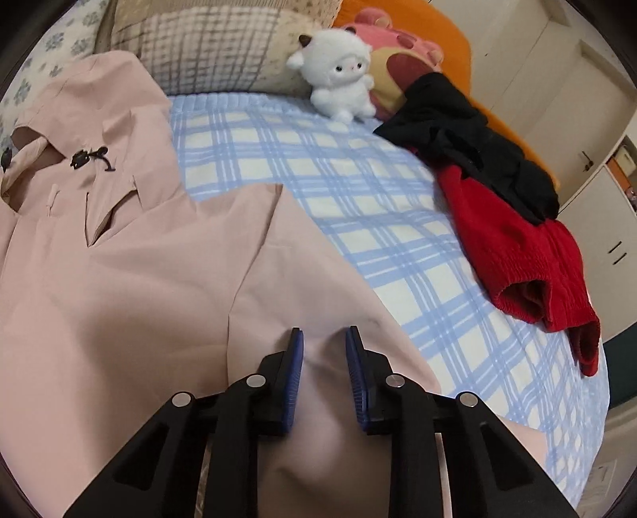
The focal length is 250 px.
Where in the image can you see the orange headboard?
[438, 31]

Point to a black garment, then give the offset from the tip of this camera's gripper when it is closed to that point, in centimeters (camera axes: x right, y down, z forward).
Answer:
(470, 135), offset (27.6, -29.1, 20.3)

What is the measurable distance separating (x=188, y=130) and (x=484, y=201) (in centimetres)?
35.6

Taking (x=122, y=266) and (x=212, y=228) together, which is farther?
(x=212, y=228)

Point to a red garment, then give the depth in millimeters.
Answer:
(506, 238), 193 millimeters

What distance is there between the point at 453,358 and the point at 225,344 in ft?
0.460

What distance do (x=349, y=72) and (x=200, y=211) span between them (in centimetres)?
33.2

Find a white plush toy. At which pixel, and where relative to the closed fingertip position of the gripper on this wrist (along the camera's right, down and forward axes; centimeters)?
[339, 75], offset (2.9, -33.5, 14.9)

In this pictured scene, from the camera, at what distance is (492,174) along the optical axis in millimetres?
342

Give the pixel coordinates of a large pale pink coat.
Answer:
[119, 279]

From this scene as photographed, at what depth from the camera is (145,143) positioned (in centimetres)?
10.6

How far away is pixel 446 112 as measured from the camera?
0.336 metres

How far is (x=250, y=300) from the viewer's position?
120 mm

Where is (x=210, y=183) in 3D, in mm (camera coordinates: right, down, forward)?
(-93, -76, 181)

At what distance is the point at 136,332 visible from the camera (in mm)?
84

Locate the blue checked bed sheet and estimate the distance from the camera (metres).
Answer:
(358, 179), 0.246 metres

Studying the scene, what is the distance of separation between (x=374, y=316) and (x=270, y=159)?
0.590 feet

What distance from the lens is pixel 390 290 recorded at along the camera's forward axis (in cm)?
15.7

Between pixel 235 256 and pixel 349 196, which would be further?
pixel 349 196

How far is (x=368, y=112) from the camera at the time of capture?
35.4 cm

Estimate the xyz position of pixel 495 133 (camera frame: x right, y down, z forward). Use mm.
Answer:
(397, -318, 376)

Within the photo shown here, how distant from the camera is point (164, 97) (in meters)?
0.161

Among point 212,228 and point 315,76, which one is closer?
point 212,228
